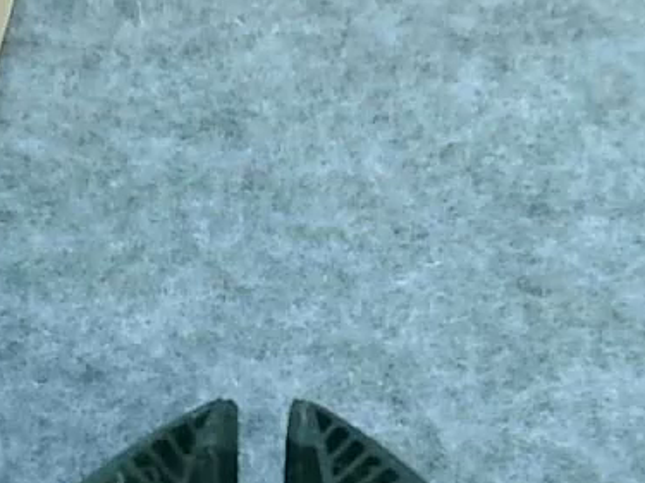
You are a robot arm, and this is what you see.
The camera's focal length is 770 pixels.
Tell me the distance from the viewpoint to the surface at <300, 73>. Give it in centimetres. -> The depth is 17.6 centimetres.
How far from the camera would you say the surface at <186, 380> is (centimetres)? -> Close to 15.3 centimetres.
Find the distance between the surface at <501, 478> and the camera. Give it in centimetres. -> It's about 14.8 centimetres away.
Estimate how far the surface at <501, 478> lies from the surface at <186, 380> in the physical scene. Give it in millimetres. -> My estimate is 64 millimetres.
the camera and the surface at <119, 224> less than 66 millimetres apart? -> No.
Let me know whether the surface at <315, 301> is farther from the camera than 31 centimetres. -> No.
